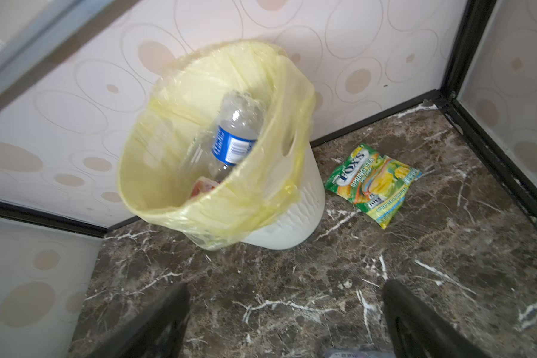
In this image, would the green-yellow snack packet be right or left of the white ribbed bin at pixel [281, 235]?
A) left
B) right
B
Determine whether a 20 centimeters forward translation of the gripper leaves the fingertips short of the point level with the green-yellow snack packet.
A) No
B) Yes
B
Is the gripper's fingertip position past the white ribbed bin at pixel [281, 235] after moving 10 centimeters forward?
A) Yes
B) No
B
